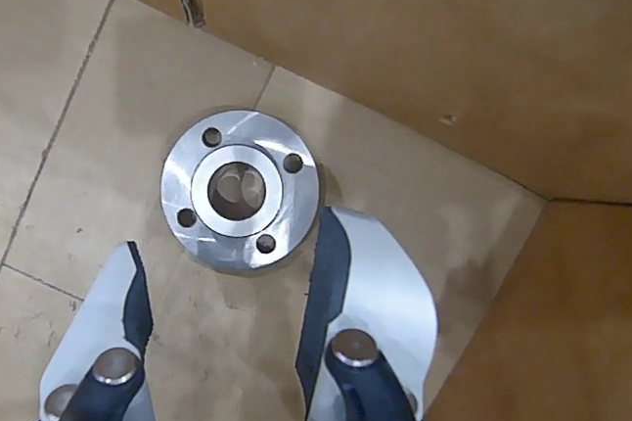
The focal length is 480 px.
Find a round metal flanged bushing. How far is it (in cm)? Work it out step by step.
Pixel: (242, 192)
Endpoints: (183, 134), (297, 247)
Apparent size = √((297 - 183)² + (247 - 134)²) = 161 px
Real size ≈ 5.7 cm
Distance = focal length × real size / apparent size = 480 × 5.7 / 161 = 17.0 cm
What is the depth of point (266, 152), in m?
0.170
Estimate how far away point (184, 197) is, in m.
0.169
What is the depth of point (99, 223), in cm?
18.2
